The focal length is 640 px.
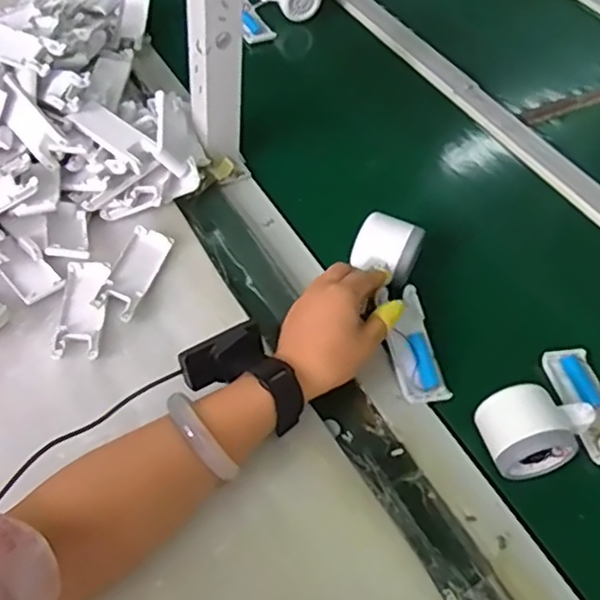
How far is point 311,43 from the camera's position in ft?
3.061

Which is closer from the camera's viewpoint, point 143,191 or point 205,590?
point 205,590

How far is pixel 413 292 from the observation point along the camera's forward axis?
0.576 m

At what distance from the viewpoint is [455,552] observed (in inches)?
18.35

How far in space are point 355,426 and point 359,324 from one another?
3.40 inches

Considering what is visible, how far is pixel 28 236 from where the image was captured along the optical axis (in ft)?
1.893

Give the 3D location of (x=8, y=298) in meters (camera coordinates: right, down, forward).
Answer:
(-0.264, -0.001, 0.559)

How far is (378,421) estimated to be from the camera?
52.3 centimetres

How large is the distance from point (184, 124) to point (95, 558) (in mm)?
453

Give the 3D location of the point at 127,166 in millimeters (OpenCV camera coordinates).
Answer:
(-165, -128, 603)

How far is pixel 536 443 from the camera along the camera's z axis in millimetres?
483

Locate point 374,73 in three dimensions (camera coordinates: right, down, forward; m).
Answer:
(0.103, -0.318, 0.920)

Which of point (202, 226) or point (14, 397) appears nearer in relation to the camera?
point (14, 397)

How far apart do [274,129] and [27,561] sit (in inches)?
23.61

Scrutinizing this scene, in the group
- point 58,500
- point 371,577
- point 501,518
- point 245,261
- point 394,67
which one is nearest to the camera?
point 58,500

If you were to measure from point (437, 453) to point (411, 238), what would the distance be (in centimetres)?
19.3

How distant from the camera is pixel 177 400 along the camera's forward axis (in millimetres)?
445

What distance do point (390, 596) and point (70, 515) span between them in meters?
0.219

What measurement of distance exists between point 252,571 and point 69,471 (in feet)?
0.457

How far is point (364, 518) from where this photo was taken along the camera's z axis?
0.460 m

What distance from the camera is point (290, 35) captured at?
3.009ft

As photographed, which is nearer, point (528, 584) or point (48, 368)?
point (528, 584)

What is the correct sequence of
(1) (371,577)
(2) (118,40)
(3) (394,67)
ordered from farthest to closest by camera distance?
(3) (394,67) > (2) (118,40) > (1) (371,577)
